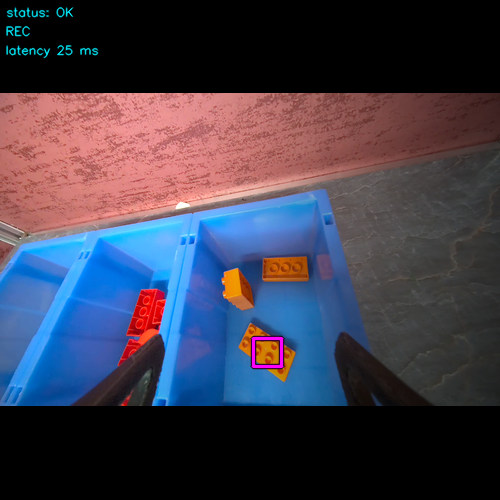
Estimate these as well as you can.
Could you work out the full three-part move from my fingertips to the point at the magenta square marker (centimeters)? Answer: Right by 2.6 cm, down by 11.4 cm, forward by 7.1 cm
